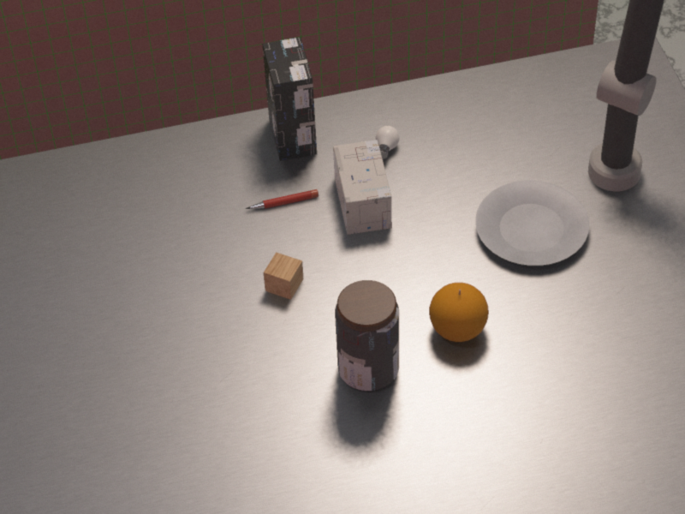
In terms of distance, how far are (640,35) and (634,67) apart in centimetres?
5.2

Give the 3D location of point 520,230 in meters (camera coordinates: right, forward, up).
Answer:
(0.265, 2.400, 0.039)

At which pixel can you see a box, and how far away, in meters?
(290, 98), 2.417 meters

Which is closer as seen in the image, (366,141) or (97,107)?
(366,141)

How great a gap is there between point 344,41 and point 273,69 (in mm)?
494

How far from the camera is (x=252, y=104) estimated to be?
9.640 feet

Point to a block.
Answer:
[283,275]

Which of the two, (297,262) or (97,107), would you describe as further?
(97,107)

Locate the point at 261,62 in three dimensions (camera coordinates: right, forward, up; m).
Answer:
(-0.144, 2.869, 0.345)

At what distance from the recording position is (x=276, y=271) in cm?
231.4

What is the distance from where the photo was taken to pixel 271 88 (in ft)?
7.99

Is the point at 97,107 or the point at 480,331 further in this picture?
the point at 97,107

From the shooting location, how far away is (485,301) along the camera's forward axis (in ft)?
7.37

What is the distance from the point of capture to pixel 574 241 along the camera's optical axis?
93.39 inches

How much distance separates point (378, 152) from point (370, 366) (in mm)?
390

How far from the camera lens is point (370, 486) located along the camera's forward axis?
2126mm

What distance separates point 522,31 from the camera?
2968 millimetres

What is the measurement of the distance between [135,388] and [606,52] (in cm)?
97.9

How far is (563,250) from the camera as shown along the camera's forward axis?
2362mm
